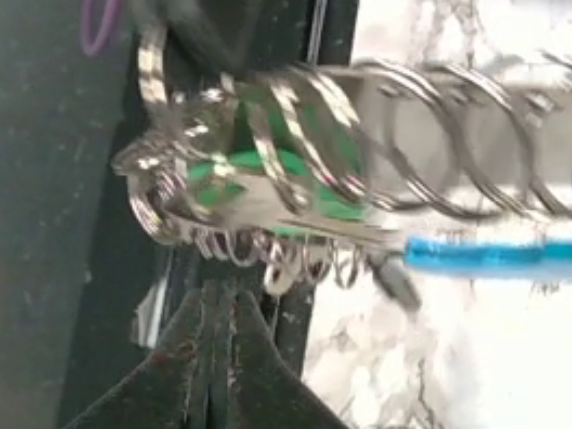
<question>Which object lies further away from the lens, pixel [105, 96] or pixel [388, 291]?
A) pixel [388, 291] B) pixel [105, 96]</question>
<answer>B</answer>
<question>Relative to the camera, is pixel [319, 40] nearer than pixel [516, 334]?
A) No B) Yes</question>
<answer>A</answer>
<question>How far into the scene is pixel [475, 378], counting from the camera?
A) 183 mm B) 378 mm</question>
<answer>B</answer>
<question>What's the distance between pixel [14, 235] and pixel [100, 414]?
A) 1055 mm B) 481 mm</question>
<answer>B</answer>
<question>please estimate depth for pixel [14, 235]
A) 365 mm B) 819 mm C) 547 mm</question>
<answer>C</answer>
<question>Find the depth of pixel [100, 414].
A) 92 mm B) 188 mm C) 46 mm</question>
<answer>A</answer>
